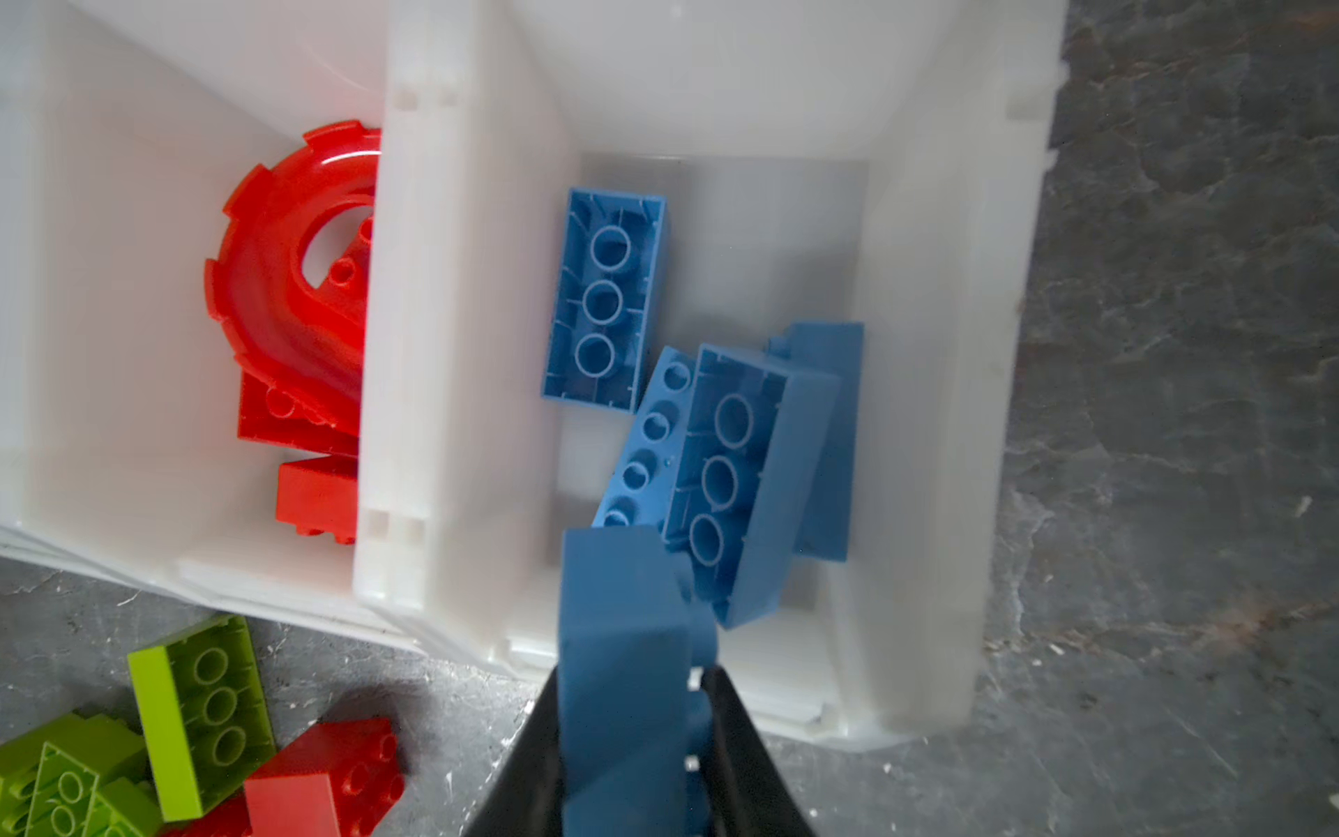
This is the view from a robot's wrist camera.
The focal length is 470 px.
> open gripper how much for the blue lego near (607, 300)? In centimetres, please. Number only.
3.1
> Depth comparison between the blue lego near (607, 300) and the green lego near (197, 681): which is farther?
green lego
